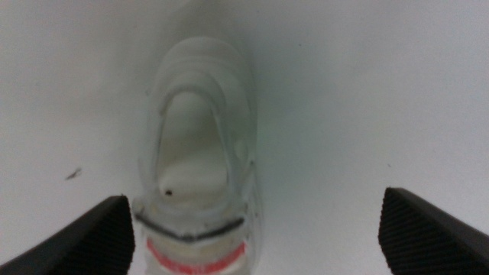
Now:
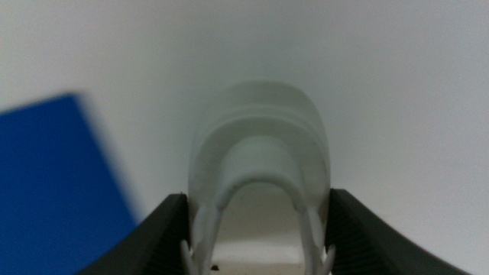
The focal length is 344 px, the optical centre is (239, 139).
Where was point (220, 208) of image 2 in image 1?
moved
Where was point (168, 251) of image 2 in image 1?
on the gripper
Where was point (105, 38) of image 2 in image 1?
out of view
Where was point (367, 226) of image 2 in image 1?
on the gripper
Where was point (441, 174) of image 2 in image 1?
[140, 99]
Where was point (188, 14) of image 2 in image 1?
out of view
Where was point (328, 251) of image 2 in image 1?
on the gripper
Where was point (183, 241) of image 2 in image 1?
on the gripper
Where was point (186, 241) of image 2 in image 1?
on the gripper
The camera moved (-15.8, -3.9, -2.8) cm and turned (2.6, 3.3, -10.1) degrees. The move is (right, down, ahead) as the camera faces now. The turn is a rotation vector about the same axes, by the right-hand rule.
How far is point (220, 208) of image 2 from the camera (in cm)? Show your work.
Match in image 1: it moved, so can't triangulate
Depth by eye ≈ 11.8 cm
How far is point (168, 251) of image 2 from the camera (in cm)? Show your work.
Match in image 1: it moves with the camera, so can't triangulate
Depth by eye ≈ 9.5 cm
